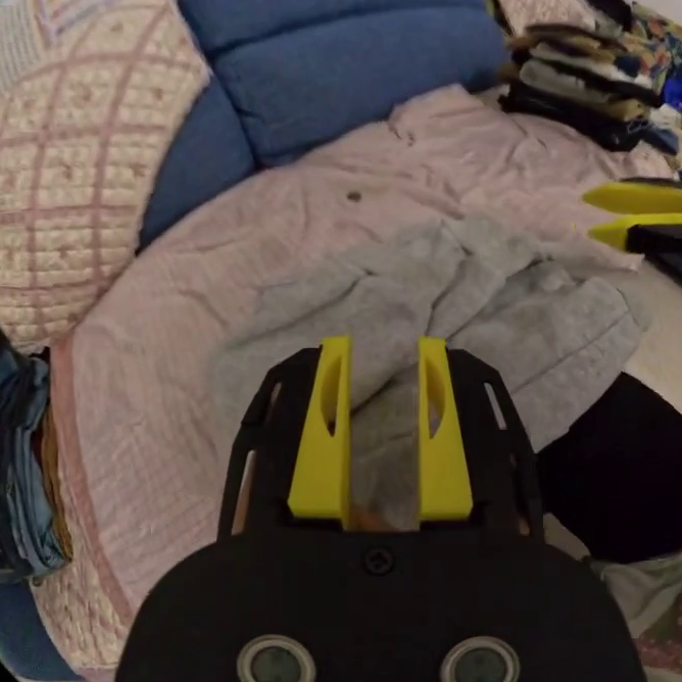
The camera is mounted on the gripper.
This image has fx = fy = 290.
please estimate depth for the spot at pixel (330, 172)
Round it. Use a full sentence.
From the lens, the spot at pixel (330, 172) is about 27 inches away.
How far is the spot at pixel (174, 164) from me, looking through this camera? Round it. Use a full sentence.
The estimated depth of the spot at pixel (174, 164) from the camera is 26 inches.
Looking at this photo, what's the depth of the spot at pixel (272, 189)? Round it. Use a full sentence.
The camera's distance to the spot at pixel (272, 189) comes out to 29 inches.
From this vantage point, how far off is the spot at pixel (302, 107)? Round it. Use a full sentence.
The z-distance from the camera to the spot at pixel (302, 107) is 29 inches.
How far back from the lens is the spot at pixel (159, 389)? Round it. Use a full sentence.
In this image, the depth of the spot at pixel (159, 389) is roughly 19 inches.
